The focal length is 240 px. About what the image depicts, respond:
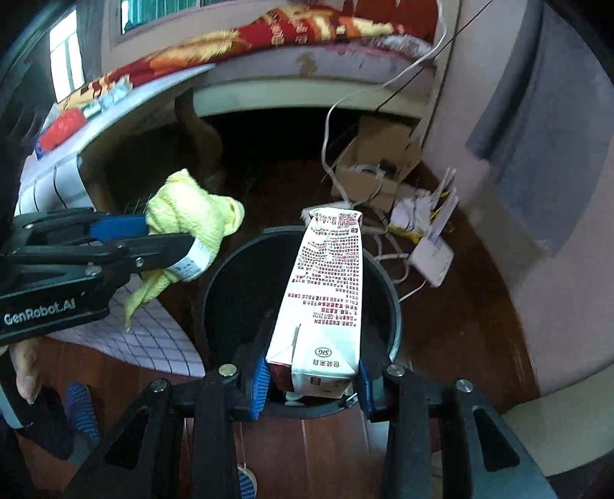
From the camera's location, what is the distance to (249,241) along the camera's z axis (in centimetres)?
31.2

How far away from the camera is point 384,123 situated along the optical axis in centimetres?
71.5

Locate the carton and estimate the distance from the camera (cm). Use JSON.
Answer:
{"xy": [326, 303], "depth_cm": 10.2}

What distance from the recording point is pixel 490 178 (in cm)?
49.0

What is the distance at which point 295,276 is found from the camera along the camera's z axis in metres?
0.113

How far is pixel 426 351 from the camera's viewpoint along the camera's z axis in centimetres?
46.4

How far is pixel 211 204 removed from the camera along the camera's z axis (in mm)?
130

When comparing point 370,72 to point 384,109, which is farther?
point 384,109

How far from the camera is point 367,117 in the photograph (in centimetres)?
72.2

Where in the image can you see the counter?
(50,184)

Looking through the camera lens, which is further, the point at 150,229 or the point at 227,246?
the point at 227,246

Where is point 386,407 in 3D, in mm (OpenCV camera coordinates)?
(25, 47, 64)

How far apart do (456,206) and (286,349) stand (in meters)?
0.803

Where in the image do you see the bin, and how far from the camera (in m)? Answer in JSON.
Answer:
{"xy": [246, 291], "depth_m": 0.362}

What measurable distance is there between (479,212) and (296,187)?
598 millimetres

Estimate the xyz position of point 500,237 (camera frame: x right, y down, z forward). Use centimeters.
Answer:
(53.3, -7.9, 49.1)

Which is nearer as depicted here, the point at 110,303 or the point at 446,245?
the point at 110,303

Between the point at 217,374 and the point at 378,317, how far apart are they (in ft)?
0.840

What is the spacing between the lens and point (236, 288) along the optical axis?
1.107 feet

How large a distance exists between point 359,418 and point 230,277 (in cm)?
36.2
